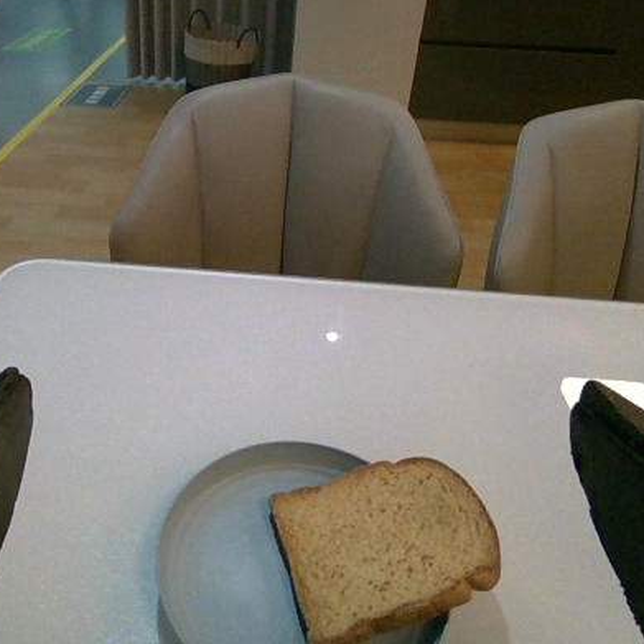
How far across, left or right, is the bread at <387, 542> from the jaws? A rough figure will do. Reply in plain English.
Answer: The side-to-side move that centers the gripper on the bread at <387, 542> is 9 cm to the right.
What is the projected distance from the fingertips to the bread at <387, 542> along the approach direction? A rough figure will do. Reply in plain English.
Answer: The gripper's remaining advance to be level with the bread at <387, 542> is 20 cm.
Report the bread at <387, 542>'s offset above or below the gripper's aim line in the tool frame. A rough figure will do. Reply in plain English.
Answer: In the gripper frame, the vertical correction needed to align with the bread at <387, 542> is 31 cm down.
